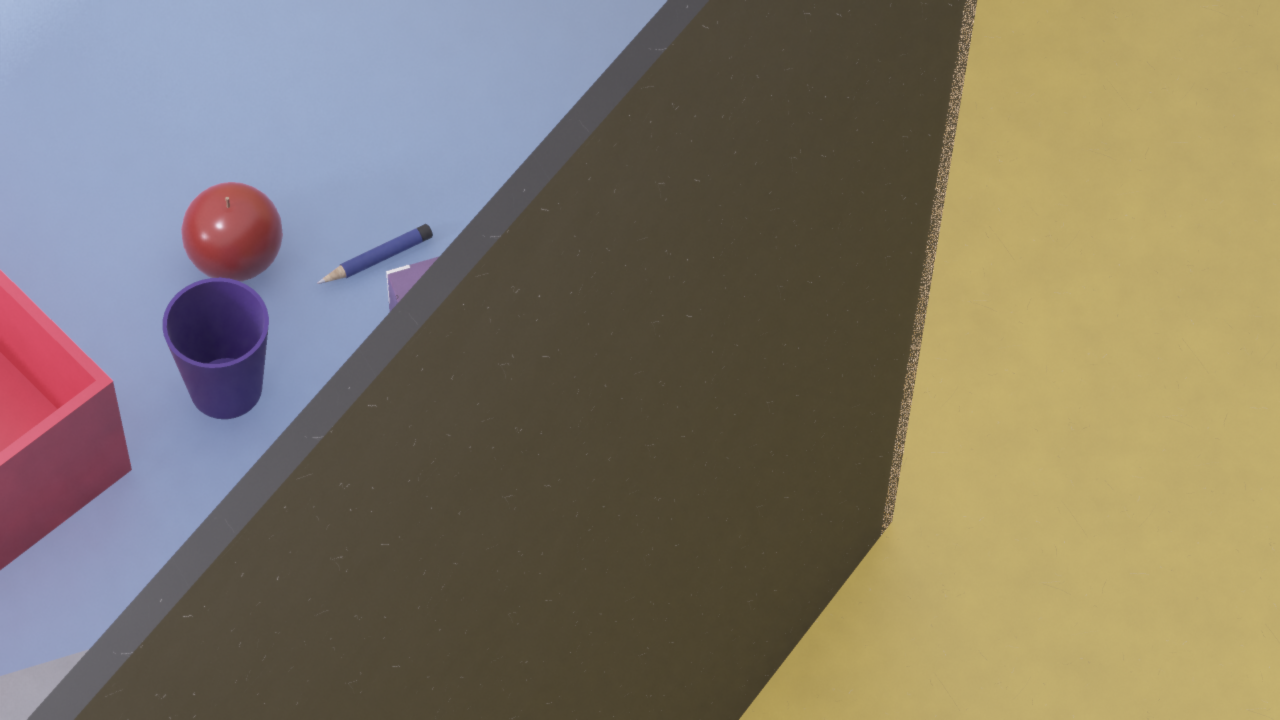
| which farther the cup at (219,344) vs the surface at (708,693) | the surface at (708,693) |
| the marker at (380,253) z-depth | 2.5 metres |
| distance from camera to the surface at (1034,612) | 3.2 metres |
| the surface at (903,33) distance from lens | 2.5 metres |
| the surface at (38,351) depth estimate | 2.4 metres |
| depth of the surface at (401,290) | 2.5 metres |
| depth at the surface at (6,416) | 2.5 metres |
